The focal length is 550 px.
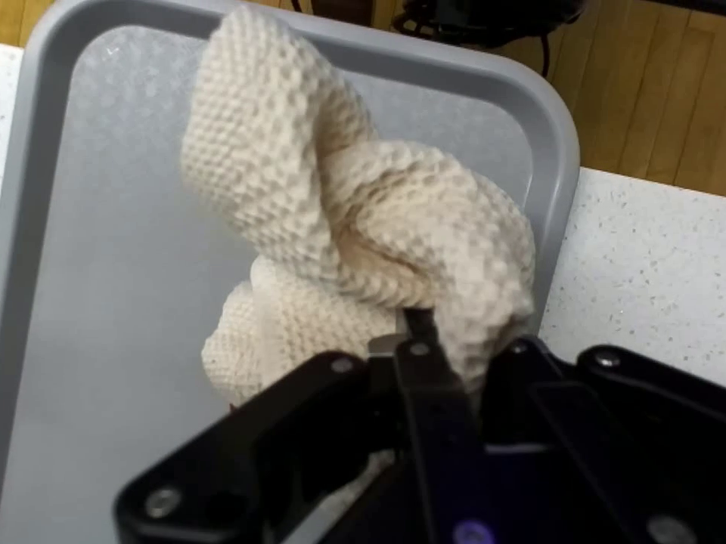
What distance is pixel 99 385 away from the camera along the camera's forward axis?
32.3 cm

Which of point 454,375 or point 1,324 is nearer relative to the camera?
point 454,375

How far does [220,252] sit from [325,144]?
185 millimetres

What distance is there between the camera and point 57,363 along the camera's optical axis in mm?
321

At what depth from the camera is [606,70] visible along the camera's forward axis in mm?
1157

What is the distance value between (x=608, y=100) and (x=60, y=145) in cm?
113.0

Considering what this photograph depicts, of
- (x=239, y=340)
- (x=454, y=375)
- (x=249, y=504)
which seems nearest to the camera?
(x=249, y=504)

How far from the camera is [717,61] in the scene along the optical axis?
1163mm

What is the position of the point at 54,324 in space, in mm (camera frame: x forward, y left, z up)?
(318, 182, -31)

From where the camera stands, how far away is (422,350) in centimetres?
12.5

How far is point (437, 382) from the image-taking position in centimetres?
10.7

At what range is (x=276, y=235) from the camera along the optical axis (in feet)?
0.477

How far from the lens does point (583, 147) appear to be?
1176 mm

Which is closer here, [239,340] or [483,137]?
[239,340]

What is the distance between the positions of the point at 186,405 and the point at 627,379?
0.881 feet

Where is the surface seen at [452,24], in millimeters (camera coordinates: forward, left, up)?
(381, -61, 170)

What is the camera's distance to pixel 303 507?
10.9 centimetres

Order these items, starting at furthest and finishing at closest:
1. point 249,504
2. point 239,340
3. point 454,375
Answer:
1. point 239,340
2. point 454,375
3. point 249,504

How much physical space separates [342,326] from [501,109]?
0.202 meters

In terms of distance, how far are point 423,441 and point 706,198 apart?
11.87 inches

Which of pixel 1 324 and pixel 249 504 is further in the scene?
pixel 1 324

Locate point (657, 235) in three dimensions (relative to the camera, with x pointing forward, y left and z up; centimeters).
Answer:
(32.0, -16.6, 2.1)

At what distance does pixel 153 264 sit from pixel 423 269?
0.714 ft
